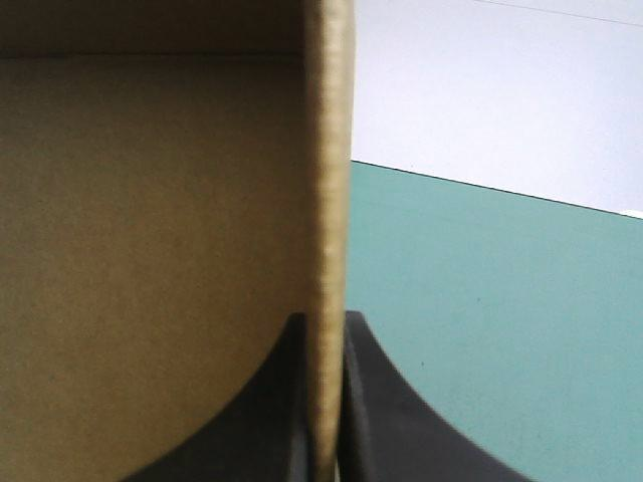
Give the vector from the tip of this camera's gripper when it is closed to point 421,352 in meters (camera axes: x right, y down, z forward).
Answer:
(0.090, 0.091, 0.330)

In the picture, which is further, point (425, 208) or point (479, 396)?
point (425, 208)

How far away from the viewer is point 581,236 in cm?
52.5

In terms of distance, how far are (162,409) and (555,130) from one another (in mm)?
513

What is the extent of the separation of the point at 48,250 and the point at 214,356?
0.069 meters

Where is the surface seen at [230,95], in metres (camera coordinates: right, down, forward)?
(-0.030, -0.040, 0.165)

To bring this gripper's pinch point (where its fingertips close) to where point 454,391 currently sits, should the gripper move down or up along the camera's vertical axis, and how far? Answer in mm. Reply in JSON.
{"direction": "down", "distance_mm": 119}

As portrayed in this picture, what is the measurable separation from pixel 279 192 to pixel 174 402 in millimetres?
83

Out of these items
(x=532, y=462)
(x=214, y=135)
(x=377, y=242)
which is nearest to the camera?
(x=214, y=135)

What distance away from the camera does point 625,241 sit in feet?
1.719

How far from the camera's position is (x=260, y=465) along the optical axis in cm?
6.1

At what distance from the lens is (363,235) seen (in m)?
0.520

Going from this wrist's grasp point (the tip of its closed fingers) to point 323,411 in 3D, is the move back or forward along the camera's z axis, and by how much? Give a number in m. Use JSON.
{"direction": "back", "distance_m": 0.042}

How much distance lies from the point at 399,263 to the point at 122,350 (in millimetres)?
358

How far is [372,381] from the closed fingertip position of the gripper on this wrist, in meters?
0.037

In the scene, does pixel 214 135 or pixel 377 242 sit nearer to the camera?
pixel 214 135

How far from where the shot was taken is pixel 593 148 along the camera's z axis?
0.545 meters

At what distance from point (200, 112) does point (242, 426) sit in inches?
4.65

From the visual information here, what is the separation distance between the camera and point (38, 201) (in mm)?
175

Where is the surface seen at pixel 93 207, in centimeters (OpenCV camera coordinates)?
(-7.8, -0.4, 17.3)

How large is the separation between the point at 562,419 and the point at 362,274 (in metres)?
0.211

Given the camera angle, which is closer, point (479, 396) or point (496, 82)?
point (479, 396)

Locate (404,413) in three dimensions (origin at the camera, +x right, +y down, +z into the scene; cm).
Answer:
(1.3, 3.0, 7.7)

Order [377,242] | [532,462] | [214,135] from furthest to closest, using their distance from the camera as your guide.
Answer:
[377,242] > [532,462] > [214,135]

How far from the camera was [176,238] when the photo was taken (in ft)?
0.560

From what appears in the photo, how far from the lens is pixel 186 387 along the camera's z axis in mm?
175

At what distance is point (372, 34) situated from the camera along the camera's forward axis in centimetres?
56.5
